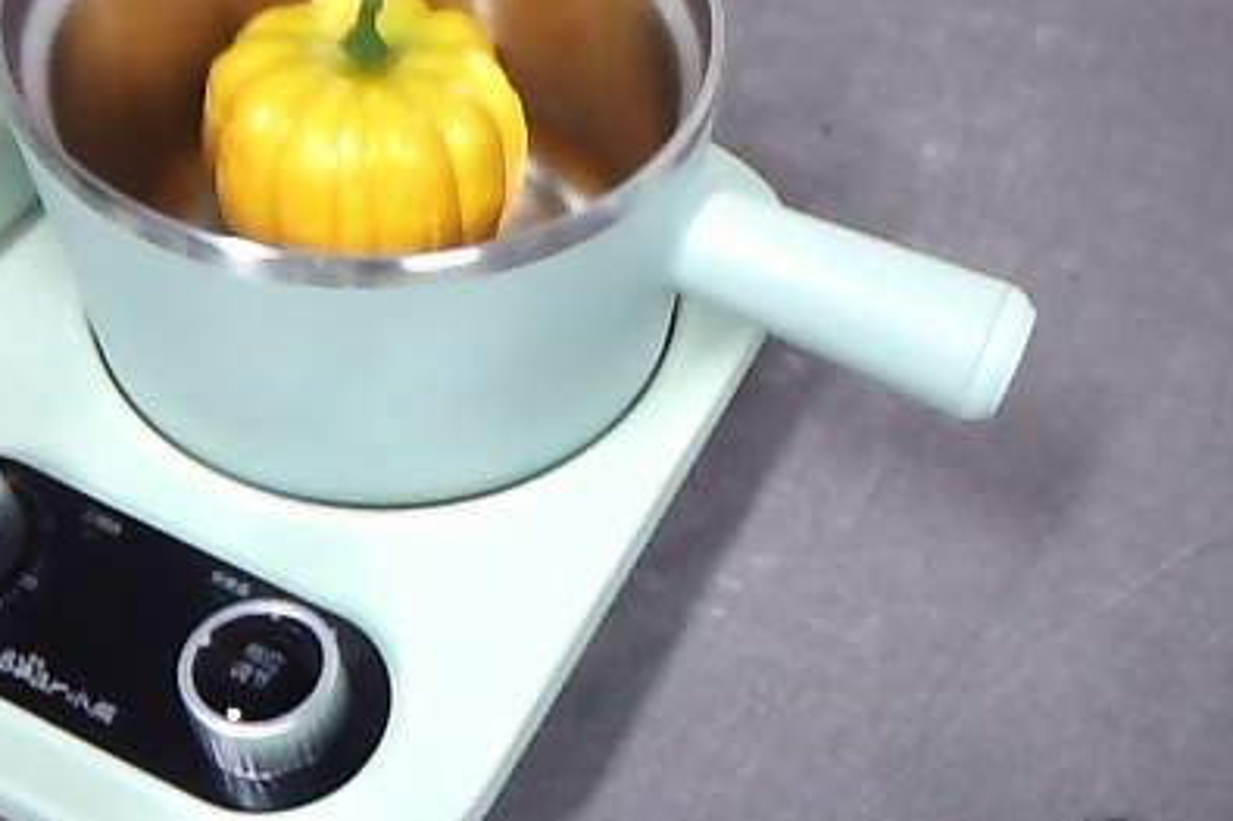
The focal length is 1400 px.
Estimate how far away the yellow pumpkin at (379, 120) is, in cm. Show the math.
Actual span ≈ 7.8 cm
Endpoints: (204, 120), (522, 120)
Span in the image = 522 - 204 = 318 px
Distance from the camera = focal length × actual span / span in the image = 1400 × 7.8 / 318 = 34.3 cm
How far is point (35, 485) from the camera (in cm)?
33.2
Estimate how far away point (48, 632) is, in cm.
31.3
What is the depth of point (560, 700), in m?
0.380
